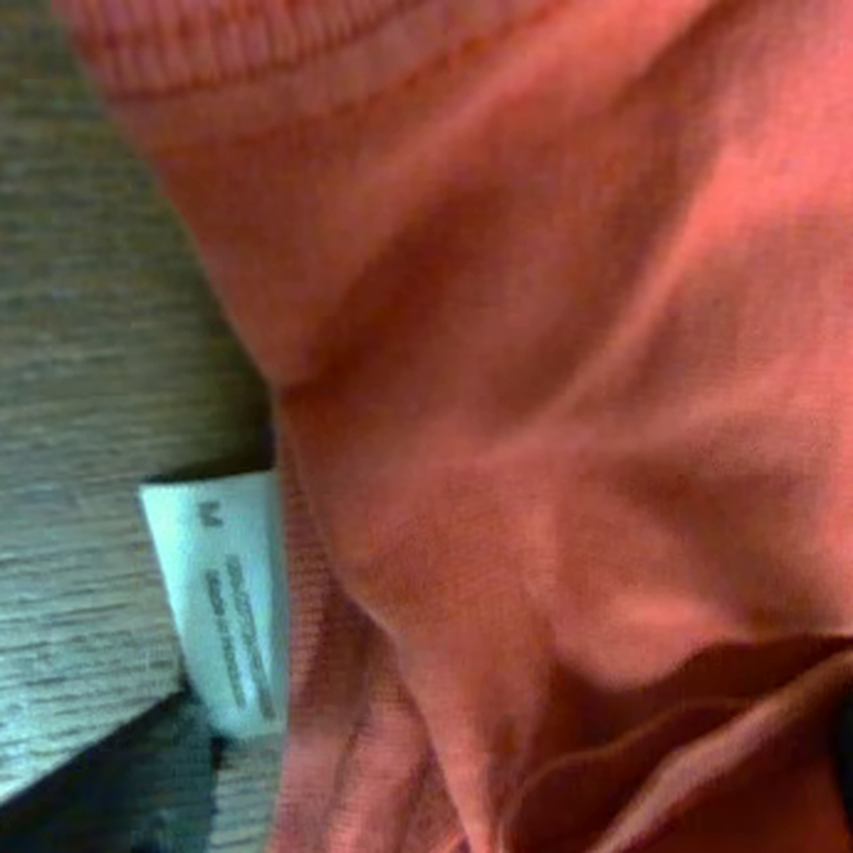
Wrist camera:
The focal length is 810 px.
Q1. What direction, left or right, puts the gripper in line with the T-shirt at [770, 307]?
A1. right

